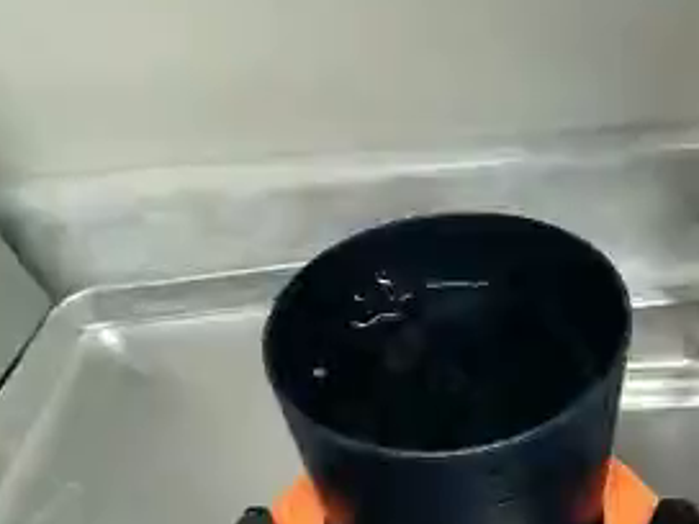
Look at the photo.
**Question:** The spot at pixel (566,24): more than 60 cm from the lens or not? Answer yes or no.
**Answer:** No

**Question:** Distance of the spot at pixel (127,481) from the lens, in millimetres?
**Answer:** 397 mm

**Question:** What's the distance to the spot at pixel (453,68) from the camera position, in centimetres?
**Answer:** 39.7 cm

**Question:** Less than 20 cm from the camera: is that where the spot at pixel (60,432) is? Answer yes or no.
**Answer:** No

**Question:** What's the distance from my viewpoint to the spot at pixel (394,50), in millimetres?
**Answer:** 397 mm

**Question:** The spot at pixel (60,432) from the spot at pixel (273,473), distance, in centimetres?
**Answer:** 14.7 cm

